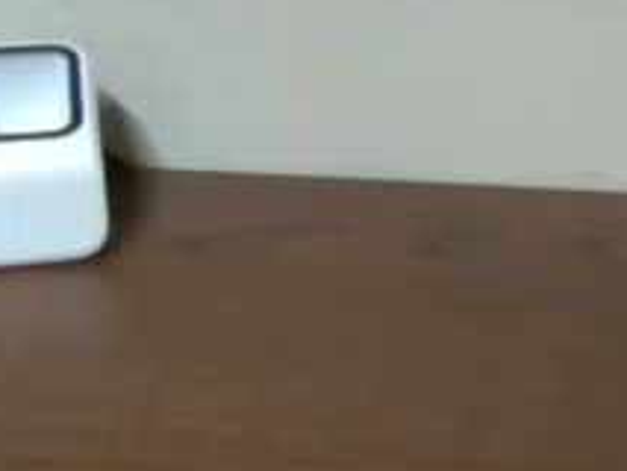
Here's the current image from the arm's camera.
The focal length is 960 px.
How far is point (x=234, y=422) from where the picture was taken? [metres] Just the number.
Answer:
0.388
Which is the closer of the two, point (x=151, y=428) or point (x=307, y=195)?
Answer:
point (x=151, y=428)
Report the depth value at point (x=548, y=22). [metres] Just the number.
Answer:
0.545
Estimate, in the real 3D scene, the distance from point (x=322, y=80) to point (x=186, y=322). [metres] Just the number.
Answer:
0.192
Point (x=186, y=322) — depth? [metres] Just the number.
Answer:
0.456
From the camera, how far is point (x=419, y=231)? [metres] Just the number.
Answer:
0.539
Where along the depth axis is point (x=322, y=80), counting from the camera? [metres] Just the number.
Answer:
0.578
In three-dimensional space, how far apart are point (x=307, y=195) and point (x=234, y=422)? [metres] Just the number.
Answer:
0.222
